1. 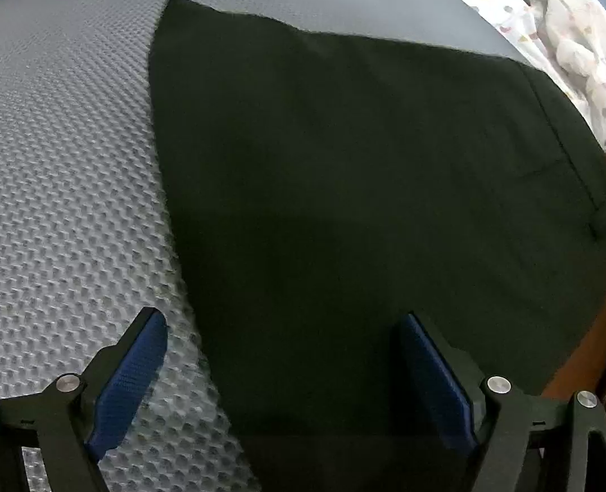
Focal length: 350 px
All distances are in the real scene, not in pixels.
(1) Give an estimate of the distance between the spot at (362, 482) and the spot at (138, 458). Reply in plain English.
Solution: A string stretched from the spot at (362, 482) to the spot at (138, 458) would measure 0.080 metres.
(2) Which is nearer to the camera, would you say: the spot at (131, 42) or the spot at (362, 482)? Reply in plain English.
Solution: Of the spot at (131, 42) and the spot at (362, 482), the lower depth value goes to the spot at (362, 482).
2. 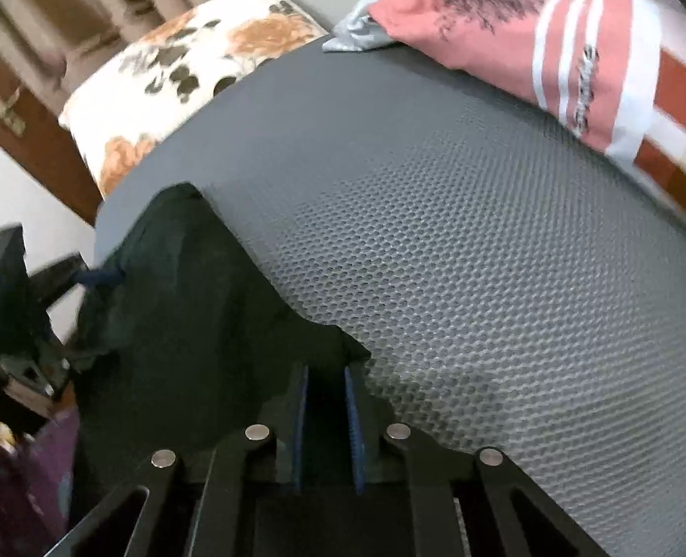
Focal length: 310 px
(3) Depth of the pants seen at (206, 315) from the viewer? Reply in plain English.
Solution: Relative to the camera, the pants seen at (206, 315) sit at a depth of 0.172 metres.
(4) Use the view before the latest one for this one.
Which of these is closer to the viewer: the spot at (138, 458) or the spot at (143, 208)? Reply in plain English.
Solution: Of the spot at (138, 458) and the spot at (143, 208), the camera is closer to the spot at (138, 458).
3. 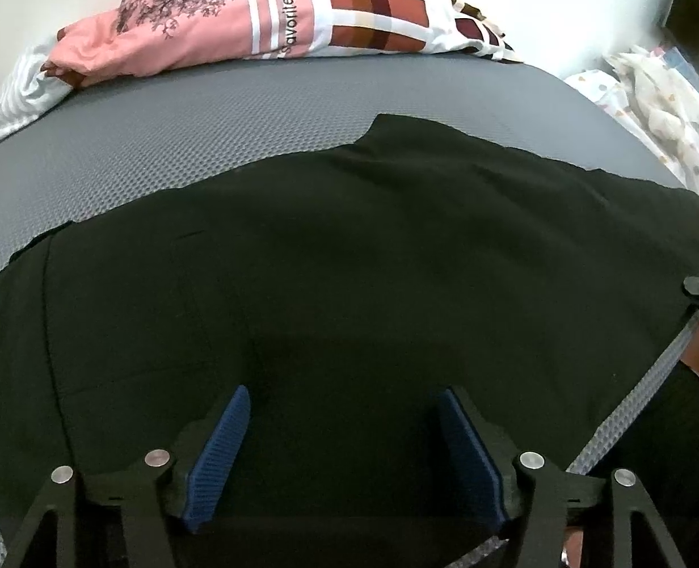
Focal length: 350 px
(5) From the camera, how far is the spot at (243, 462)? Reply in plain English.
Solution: The spot at (243, 462) lies at roughly 0.103 metres from the camera.
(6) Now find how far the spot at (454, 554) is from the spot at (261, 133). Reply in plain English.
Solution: The spot at (261, 133) and the spot at (454, 554) are 0.285 metres apart.
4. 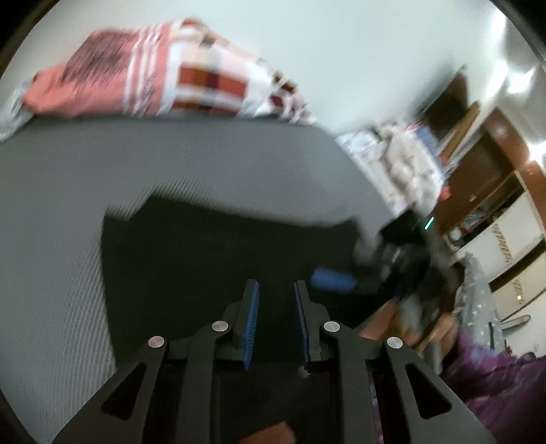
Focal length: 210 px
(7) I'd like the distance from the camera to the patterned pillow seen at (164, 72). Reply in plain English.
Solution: From where the picture was taken, the patterned pillow seen at (164, 72) is about 0.253 metres away.
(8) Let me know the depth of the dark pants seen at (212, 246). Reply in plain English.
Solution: The distance from the camera to the dark pants seen at (212, 246) is 0.219 metres.
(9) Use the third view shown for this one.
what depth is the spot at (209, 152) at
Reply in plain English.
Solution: The depth at the spot at (209, 152) is 0.227 metres.
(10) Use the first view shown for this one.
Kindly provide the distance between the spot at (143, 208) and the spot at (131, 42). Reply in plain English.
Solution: A straight line from the spot at (143, 208) to the spot at (131, 42) would be 0.136 metres long.
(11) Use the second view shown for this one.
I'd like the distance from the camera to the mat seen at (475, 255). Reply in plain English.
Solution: Along the camera's viewing axis, the mat seen at (475, 255) is 0.146 metres out.
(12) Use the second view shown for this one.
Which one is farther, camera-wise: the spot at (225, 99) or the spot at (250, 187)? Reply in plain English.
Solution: Given the spot at (225, 99) and the spot at (250, 187), the farther one from the lens is the spot at (225, 99).
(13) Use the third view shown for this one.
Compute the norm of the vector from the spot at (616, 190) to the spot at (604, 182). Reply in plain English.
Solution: Measured in 3D, the distance from the spot at (616, 190) to the spot at (604, 182) is 0.014 metres.
